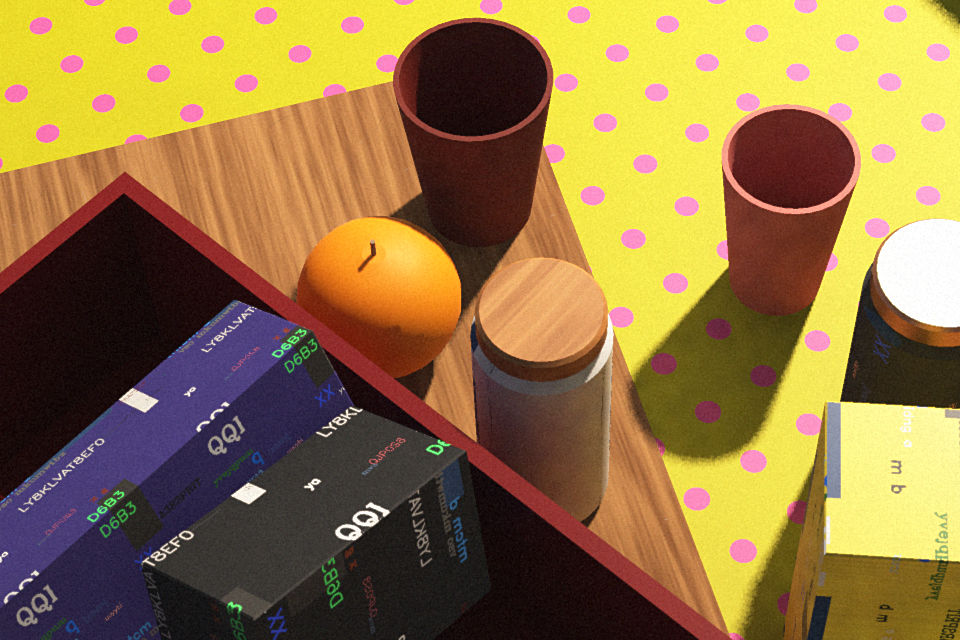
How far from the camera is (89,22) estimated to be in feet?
4.202

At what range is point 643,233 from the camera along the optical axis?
118.6 cm

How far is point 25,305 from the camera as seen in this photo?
1048mm

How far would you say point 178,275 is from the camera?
3.541 feet

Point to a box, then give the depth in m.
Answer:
[331,544], 0.872 m

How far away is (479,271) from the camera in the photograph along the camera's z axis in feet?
3.849

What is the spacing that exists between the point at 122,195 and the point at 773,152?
1.057ft

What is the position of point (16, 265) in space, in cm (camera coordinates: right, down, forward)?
(-21.3, -2.5, 103.6)

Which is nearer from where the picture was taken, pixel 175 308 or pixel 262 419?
pixel 262 419

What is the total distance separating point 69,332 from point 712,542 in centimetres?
32.7

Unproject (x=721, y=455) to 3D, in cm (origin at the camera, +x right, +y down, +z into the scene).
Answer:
(11.9, 6.7, 110.9)

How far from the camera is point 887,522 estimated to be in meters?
0.856

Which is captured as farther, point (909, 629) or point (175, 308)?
point (175, 308)

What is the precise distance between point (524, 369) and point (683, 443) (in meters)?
0.173

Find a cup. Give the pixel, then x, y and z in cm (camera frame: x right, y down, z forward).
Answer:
(475, 100), at (-0.2, -11.4, 117.3)

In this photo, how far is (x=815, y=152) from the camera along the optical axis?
1117 mm

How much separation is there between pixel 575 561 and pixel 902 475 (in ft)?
0.523

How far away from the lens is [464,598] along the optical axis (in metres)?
0.939

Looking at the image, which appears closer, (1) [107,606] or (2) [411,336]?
(1) [107,606]
